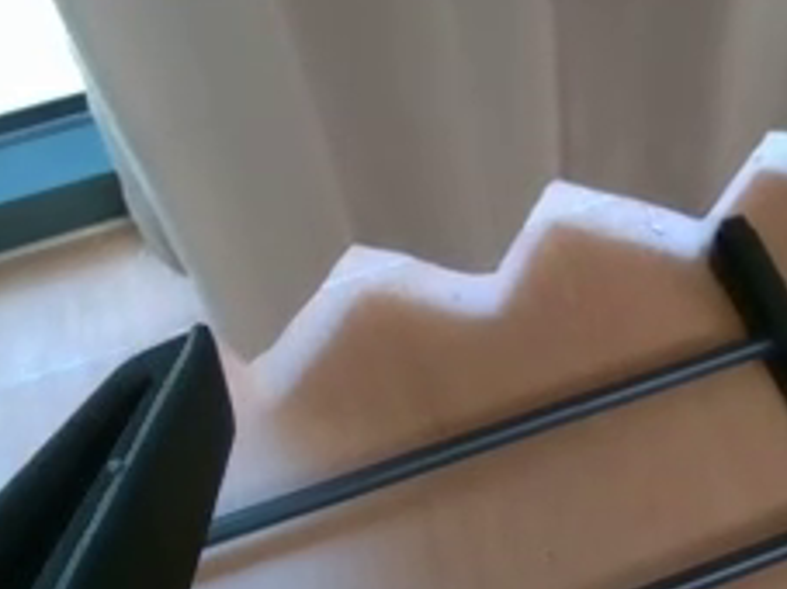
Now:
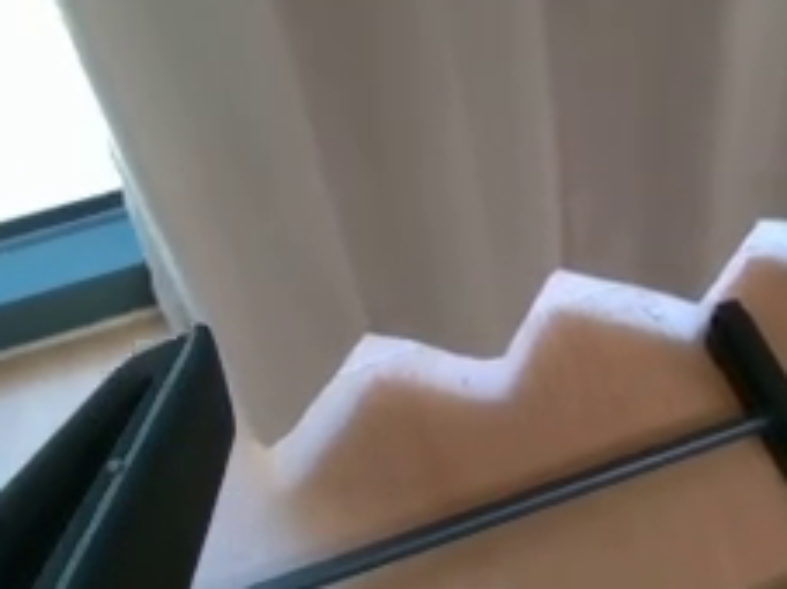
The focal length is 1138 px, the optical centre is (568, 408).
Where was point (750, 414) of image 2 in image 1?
[753, 336]
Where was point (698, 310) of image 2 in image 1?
[702, 226]
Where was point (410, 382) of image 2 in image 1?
[399, 297]
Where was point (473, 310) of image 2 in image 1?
[465, 226]
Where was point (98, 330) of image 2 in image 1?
[71, 240]
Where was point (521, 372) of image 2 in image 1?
[515, 287]
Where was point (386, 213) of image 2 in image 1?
[375, 121]
